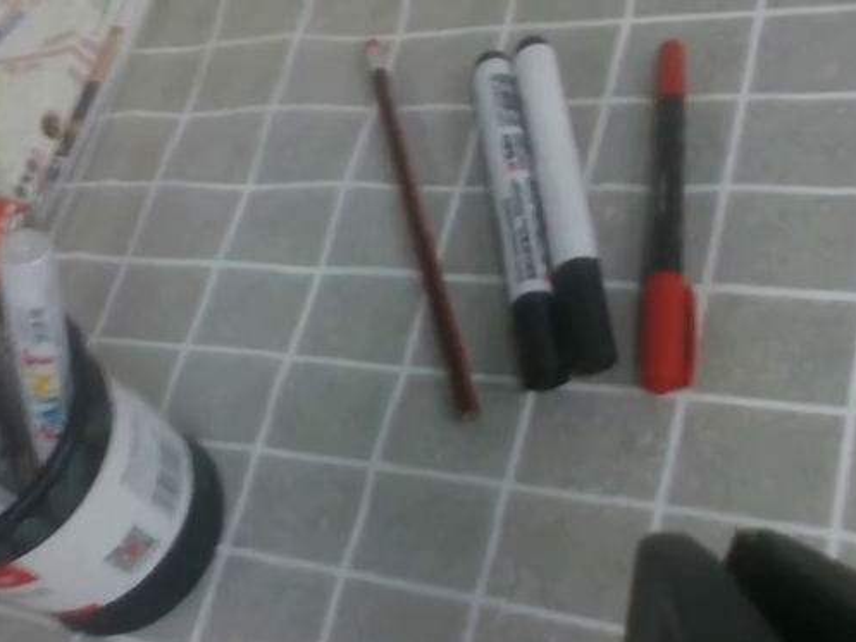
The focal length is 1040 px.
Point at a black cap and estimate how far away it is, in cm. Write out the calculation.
Position in the image: (589, 351)
Opposite edges: (572, 258), (593, 372)
Size in pixels = sqrt((593 - 572)^2 + (372 - 258)^2) = 116 px
Physical size ≈ 4.1 cm
Distance from the camera = focal length * physical size / size in pixels = 1040 * 4.1 / 116 = 36.8 cm
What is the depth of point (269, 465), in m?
0.384
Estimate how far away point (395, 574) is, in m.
0.346
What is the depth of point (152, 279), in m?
0.446
